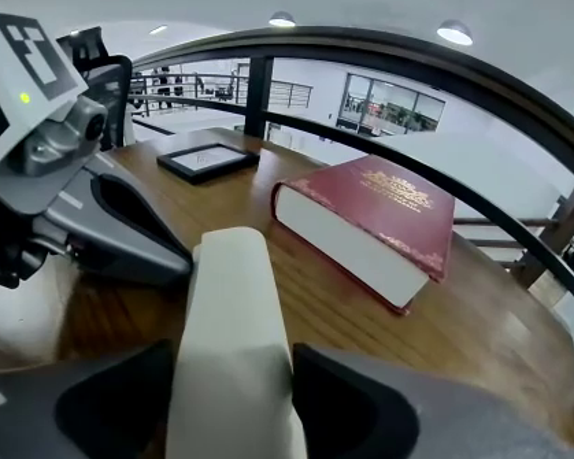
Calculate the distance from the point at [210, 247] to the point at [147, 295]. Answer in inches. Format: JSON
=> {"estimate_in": 2.6}
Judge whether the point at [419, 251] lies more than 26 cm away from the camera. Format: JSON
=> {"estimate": false}
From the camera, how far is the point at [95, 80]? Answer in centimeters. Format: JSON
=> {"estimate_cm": 49.5}
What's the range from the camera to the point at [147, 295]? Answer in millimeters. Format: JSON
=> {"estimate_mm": 128}
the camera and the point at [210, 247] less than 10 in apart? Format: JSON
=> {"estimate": true}
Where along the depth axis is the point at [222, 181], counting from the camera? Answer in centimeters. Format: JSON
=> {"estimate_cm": 29.3}
